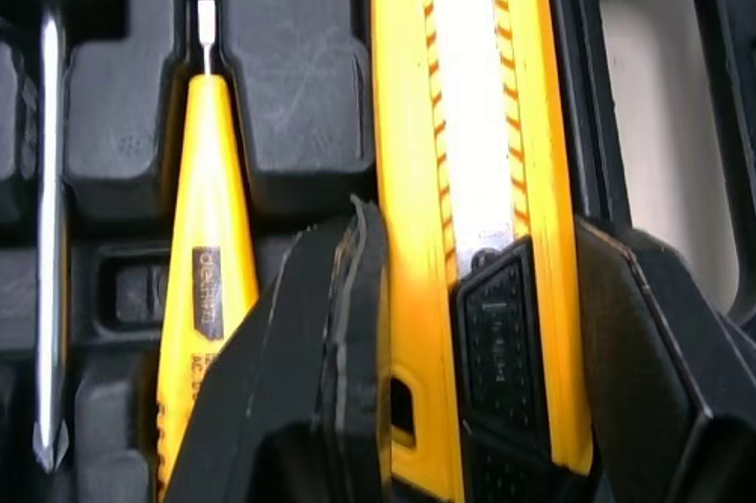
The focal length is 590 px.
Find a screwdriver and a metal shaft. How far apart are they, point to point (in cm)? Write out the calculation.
Screwdriver: pixel (213, 289), depth ≈ 9.2 cm
Metal shaft: pixel (52, 209), depth ≈ 9.1 cm
Gap across the image ≈ 2.8 cm
Depth gap = 9.2 − 9.1 = 0.1 cm
Distance = √(gap across the image² + depth gap²) = √(2.8² + 0.1²) = 2.8 cm
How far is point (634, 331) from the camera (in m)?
0.070
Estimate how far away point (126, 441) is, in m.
0.088
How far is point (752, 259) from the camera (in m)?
0.112
